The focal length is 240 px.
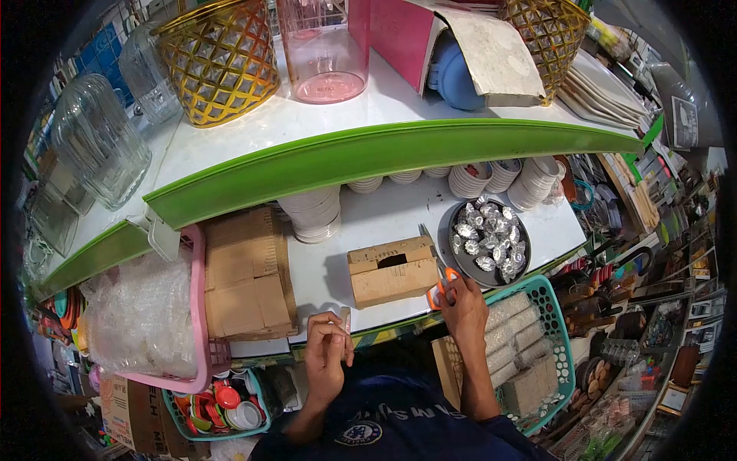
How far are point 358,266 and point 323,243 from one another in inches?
6.72

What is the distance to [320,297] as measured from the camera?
0.440m

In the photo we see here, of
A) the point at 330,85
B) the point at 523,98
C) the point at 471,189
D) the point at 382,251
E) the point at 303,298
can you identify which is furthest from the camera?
the point at 471,189

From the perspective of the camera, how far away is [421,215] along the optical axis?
53.1cm

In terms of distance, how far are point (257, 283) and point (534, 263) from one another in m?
0.621

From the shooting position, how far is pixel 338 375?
0.825 ft

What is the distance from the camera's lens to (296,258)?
18.74 inches

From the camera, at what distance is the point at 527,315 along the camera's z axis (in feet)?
1.880

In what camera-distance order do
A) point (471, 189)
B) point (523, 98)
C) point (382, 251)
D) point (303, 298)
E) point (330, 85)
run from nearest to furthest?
point (523, 98)
point (330, 85)
point (382, 251)
point (303, 298)
point (471, 189)

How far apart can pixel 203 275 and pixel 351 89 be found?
0.366 meters

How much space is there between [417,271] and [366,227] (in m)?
0.207

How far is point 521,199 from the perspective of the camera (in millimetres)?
511

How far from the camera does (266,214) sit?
375mm

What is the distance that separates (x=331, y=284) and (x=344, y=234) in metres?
0.115

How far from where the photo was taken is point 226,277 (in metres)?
0.319

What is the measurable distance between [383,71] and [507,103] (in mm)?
123

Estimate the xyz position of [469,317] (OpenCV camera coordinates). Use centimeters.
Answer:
(16.2, 15.0, 35.4)

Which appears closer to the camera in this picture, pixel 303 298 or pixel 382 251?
pixel 382 251

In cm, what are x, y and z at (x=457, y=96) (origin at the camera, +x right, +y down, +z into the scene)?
(6.0, -9.4, 14.1)

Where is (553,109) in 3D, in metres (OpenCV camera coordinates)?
(0.220, -0.145, 0.196)

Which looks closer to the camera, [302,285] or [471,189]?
[302,285]

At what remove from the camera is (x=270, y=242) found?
14.02 inches
